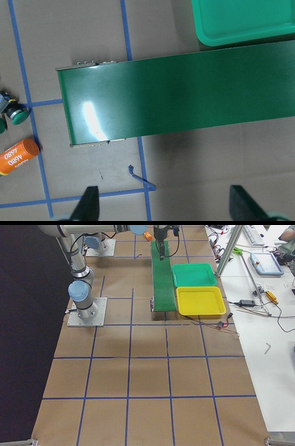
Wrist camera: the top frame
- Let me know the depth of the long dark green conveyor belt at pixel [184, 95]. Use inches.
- Its depth is about 16.3 in.
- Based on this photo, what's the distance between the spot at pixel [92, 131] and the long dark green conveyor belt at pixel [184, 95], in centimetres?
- That's roughly 19.4 cm.
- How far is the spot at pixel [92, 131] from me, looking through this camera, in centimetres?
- It's 42.2 cm away.
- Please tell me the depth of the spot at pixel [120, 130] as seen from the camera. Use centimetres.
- Approximately 42.2 cm.
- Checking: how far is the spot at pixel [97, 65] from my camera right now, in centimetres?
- The camera is 40.6 cm from the spot at pixel [97, 65].
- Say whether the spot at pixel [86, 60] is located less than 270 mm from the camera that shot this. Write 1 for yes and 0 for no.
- 0
